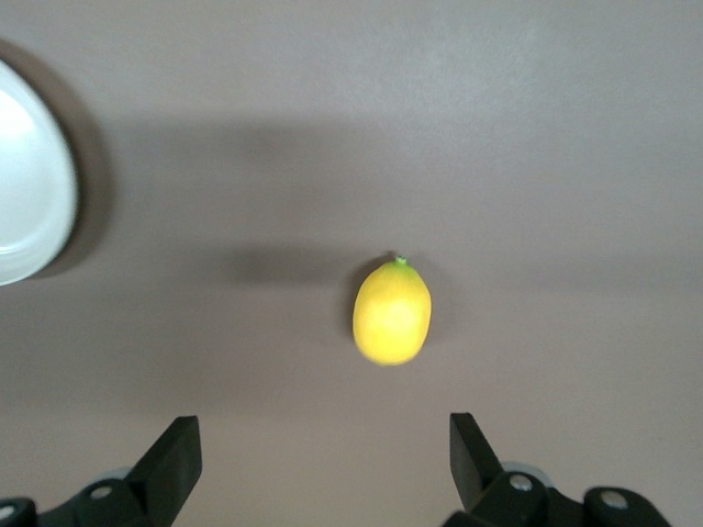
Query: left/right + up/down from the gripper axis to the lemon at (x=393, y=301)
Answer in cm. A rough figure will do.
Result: Right 4 cm, up 2 cm.
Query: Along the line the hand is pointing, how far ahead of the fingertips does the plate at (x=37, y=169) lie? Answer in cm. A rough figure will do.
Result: Approximately 15 cm.
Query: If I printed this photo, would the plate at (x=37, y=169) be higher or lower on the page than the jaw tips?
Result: Higher.
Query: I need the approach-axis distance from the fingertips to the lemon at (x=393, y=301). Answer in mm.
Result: Approximately 131 mm.
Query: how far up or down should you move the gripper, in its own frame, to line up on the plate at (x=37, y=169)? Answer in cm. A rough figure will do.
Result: Up 11 cm.
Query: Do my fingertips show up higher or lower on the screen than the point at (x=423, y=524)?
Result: Higher.
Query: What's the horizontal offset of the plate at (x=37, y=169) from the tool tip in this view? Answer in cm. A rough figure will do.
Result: Left 21 cm.
